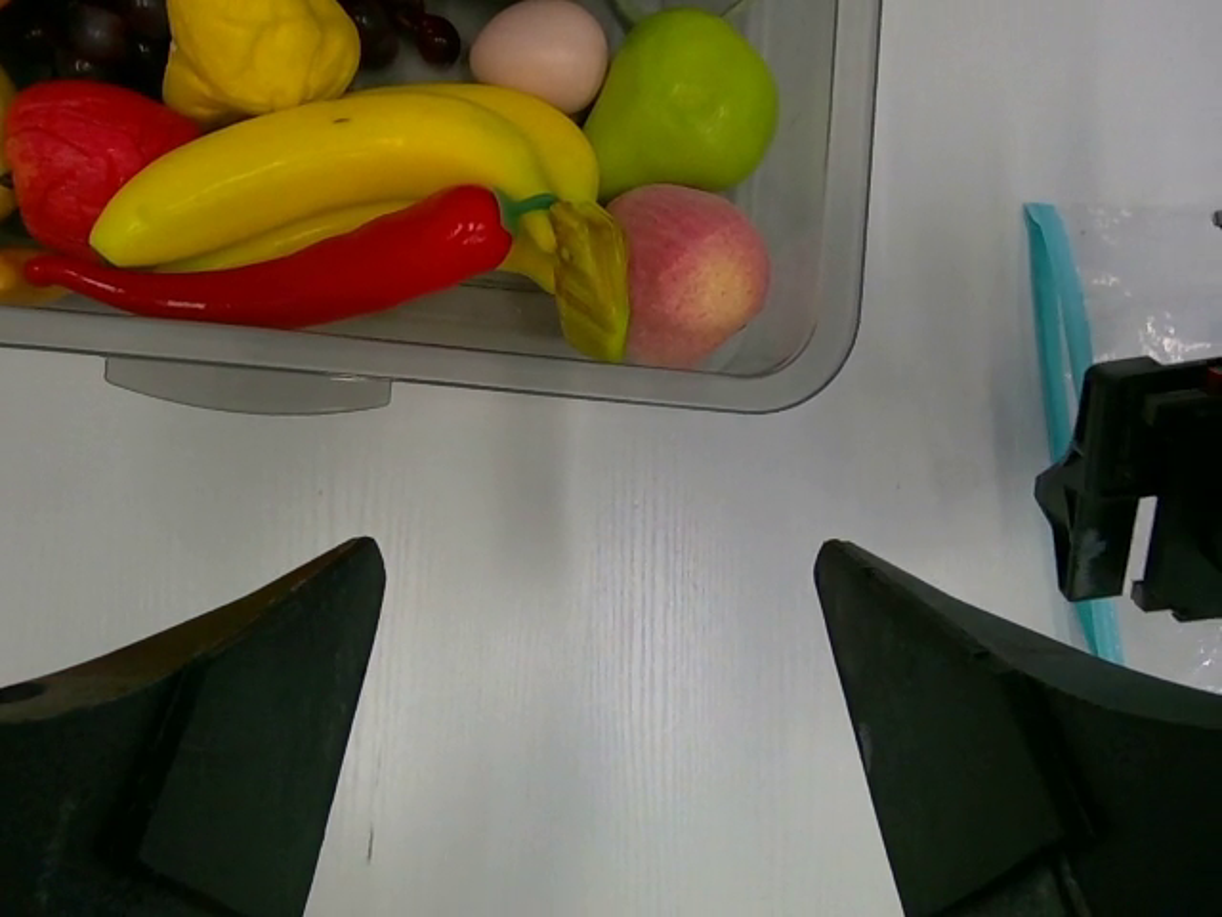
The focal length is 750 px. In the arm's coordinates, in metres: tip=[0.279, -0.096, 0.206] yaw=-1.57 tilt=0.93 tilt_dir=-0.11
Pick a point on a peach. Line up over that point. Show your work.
Peach: at (697, 256)
Where the gripper would land: (543, 528)
Gap right in the image: about 0.050 m
Gap up in the image: about 0.105 m
Image right, in the arm's axes = (cos(yaw), sin(yaw)) = (cos(-1.57), sin(-1.57)) = (0.001, -1.000)
Image up, in the arm's axes = (-sin(yaw), cos(yaw)) = (1.000, 0.001)
Move = gap right * image right + gap up * image up = 0.050 * (0.001, -1.000) + 0.105 * (1.000, 0.001) = (0.105, -0.050) m
Goal = tip + move = (0.279, -0.096) + (0.105, -0.050) = (0.384, -0.146) m
Length of the move = sqrt(0.105^2 + (-0.050)^2) = 0.116 m
Lined up to begin with (within 0.02 m)? 0.116 >= 0.02, so no
